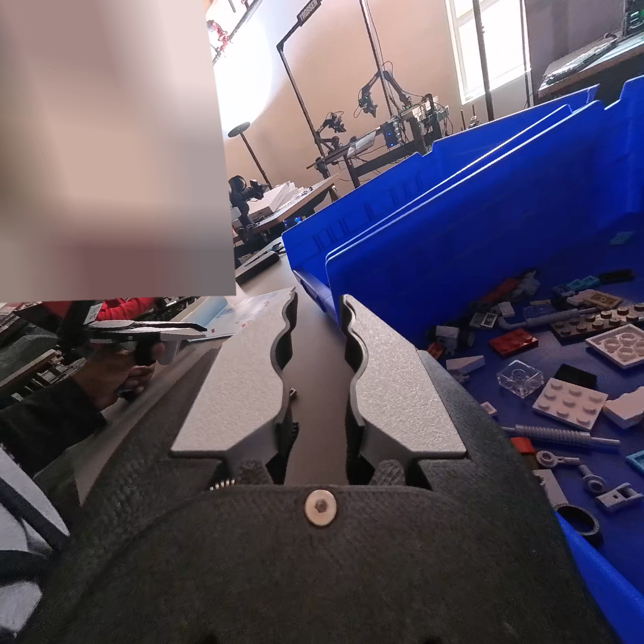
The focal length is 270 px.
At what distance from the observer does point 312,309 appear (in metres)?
0.39

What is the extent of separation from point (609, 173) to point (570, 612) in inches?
12.82

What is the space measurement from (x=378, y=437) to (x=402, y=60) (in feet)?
13.68

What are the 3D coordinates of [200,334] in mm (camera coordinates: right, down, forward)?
(-196, 20, 435)

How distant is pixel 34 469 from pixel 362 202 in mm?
579

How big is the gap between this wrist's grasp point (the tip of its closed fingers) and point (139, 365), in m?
0.41

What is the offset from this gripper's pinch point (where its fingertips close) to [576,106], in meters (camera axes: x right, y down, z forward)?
(0.229, -0.178, 0.089)

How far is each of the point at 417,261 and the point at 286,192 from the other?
1.84 metres

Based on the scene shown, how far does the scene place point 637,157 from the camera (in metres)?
0.22

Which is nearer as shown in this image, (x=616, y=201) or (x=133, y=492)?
(x=133, y=492)

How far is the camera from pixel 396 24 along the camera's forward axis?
9.199 feet

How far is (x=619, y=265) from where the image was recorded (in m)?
0.20

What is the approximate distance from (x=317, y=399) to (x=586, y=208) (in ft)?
0.95

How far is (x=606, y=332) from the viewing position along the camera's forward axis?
16.2cm

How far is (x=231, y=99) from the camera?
13.540 feet

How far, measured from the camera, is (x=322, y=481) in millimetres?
180

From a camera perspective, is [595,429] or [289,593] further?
[595,429]

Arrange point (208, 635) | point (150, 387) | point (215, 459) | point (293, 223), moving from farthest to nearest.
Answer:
point (293, 223) → point (150, 387) → point (215, 459) → point (208, 635)

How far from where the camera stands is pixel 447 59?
9.191ft

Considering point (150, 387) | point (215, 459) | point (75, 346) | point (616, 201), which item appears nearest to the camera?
point (215, 459)

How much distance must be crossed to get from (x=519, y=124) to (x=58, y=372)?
4.55 meters

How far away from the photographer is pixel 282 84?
12.002 feet

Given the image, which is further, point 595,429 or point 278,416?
point 595,429

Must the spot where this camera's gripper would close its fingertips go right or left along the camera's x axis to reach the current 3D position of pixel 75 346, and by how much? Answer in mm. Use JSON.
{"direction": "left", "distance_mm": 353}

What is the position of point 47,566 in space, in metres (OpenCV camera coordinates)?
(-0.190, 0.169, 0.187)

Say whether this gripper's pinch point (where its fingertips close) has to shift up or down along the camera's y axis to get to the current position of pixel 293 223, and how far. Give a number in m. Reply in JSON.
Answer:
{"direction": "up", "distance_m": 0.765}

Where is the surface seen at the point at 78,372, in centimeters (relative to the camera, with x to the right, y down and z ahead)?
(-35.0, 7.3, 38.8)
